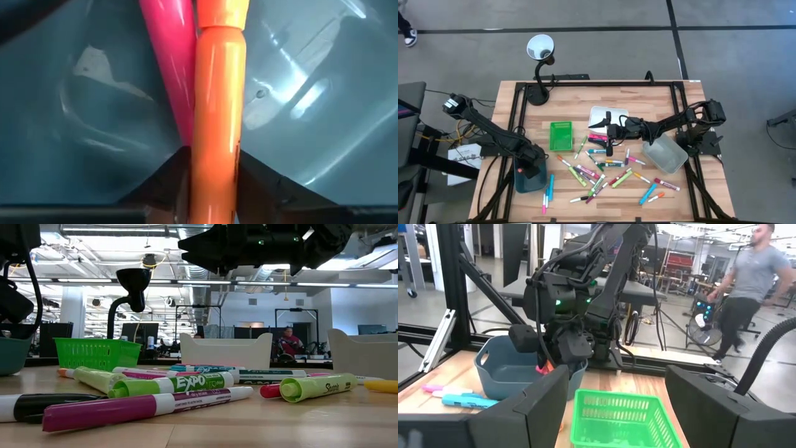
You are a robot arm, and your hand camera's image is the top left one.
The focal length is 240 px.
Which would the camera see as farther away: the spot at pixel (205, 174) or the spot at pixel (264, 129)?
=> the spot at pixel (264, 129)
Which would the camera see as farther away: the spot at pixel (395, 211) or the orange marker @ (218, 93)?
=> the orange marker @ (218, 93)
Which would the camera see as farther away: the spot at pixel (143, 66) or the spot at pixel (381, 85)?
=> the spot at pixel (381, 85)
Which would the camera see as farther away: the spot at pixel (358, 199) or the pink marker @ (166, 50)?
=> the spot at pixel (358, 199)
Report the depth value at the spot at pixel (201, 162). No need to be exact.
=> approx. 8 centimeters
